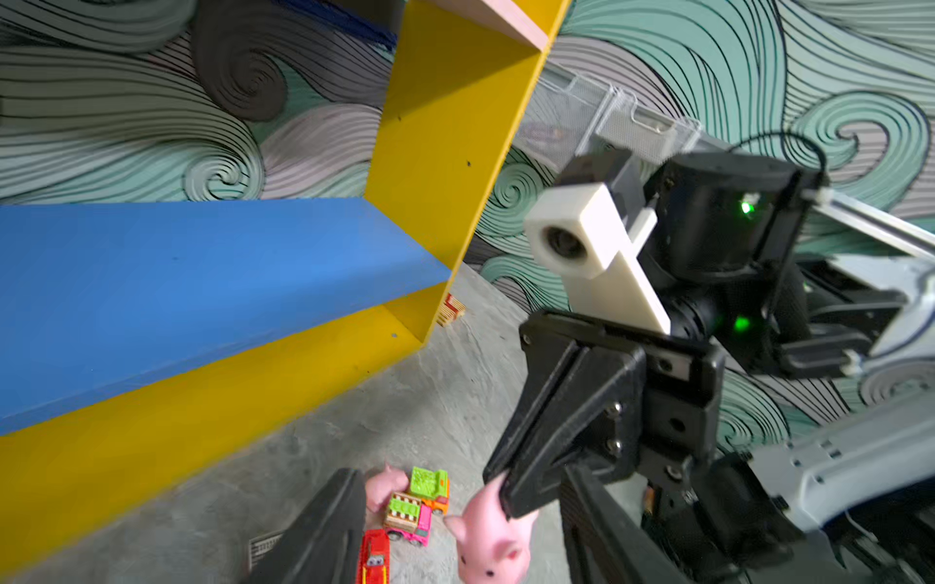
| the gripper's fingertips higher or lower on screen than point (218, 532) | Higher |
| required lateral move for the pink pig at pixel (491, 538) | Right |
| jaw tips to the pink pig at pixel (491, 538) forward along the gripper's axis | 1.8 centimeters |
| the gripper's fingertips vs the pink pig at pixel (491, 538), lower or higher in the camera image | Higher |
